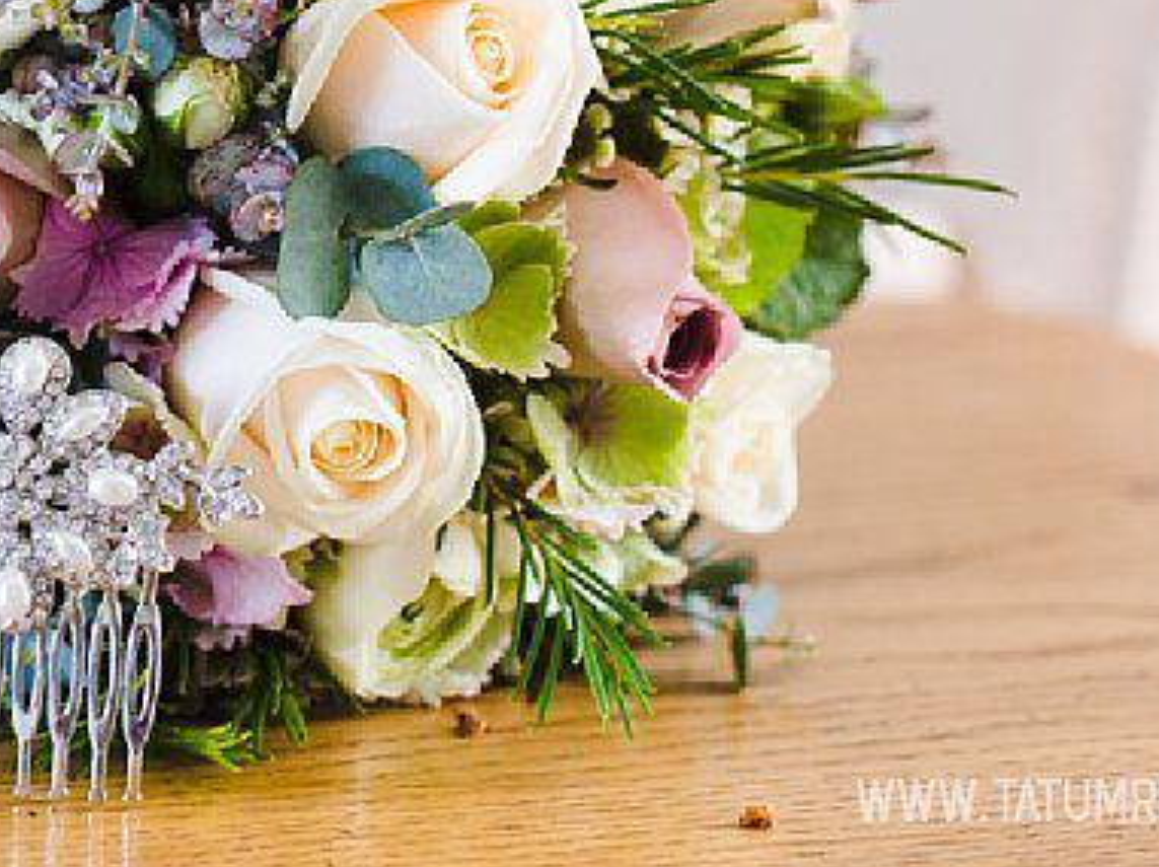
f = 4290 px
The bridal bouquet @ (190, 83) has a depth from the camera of 27.7 in.
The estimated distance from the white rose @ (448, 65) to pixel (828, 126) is 4.5 in.
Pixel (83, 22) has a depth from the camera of 27.5 in.
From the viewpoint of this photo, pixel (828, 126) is 30.4 in away.
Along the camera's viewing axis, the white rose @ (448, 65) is 27.1 in out.
